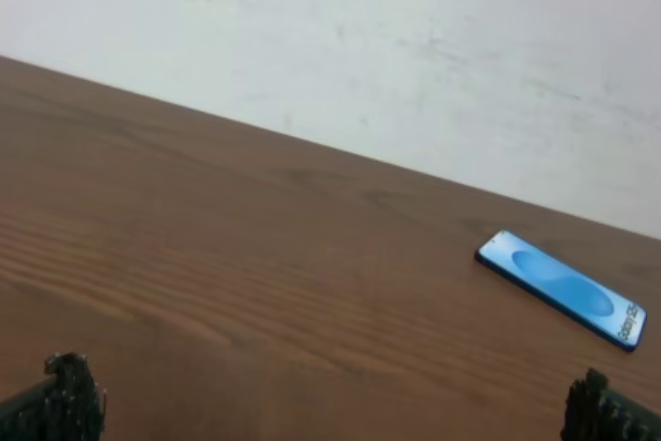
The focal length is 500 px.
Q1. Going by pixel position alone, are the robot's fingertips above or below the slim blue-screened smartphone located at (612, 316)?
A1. below

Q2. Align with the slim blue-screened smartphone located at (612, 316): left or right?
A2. right

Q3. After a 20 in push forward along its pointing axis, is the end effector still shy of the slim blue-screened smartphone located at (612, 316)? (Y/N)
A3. N

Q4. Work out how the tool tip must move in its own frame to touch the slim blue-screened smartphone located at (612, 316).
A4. 9.9 in to the right; 7.6 in down; 11.6 in forward

